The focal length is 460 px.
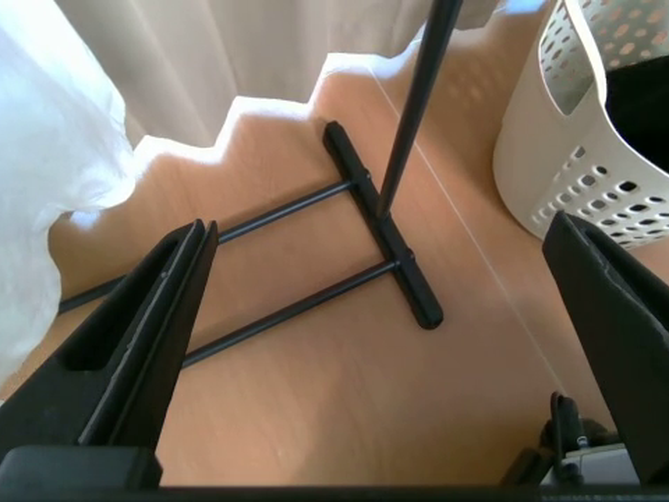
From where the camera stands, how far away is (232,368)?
729mm

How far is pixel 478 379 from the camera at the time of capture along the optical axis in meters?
0.715

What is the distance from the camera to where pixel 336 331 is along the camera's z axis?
2.438 feet

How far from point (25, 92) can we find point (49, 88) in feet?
0.061

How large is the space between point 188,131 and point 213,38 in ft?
0.518

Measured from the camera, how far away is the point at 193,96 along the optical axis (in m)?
0.686

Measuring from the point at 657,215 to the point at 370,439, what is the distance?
1.684 feet

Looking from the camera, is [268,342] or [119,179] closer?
[119,179]

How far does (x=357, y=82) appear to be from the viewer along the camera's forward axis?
2.962 ft

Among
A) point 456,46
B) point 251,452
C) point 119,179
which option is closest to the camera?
point 119,179

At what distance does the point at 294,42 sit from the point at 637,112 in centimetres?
54.3

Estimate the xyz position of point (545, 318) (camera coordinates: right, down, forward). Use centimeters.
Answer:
(35.7, 11.3, 74.4)

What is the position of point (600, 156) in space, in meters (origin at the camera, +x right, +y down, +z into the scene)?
(0.318, -0.112, 0.526)

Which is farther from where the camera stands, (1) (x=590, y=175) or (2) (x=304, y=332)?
(2) (x=304, y=332)

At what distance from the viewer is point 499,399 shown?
0.705 meters

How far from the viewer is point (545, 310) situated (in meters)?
0.749

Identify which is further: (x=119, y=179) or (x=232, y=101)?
(x=232, y=101)

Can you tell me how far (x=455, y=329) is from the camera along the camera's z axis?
0.741 metres

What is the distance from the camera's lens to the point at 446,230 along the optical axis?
0.795 metres

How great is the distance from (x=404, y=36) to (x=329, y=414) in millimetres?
674

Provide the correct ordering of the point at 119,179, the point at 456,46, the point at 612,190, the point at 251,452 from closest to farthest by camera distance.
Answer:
the point at 119,179
the point at 612,190
the point at 251,452
the point at 456,46

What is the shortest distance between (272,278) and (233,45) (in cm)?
37.5

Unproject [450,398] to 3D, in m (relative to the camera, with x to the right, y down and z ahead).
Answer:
(0.187, 0.231, 0.707)
